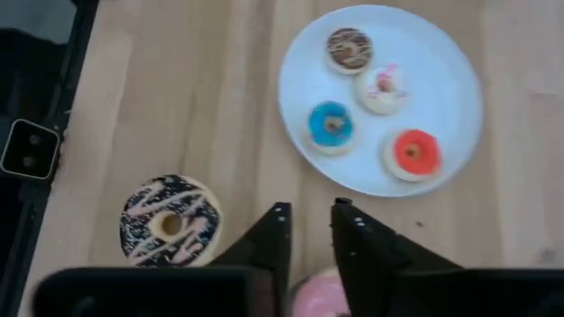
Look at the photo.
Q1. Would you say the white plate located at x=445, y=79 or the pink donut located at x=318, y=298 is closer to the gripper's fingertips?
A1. The pink donut.

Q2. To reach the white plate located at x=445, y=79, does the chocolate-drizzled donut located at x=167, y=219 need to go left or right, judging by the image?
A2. Right.

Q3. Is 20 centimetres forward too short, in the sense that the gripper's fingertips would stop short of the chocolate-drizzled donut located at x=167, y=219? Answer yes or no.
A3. No.

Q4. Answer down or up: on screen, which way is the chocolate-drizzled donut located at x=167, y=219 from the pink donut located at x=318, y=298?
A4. Up.

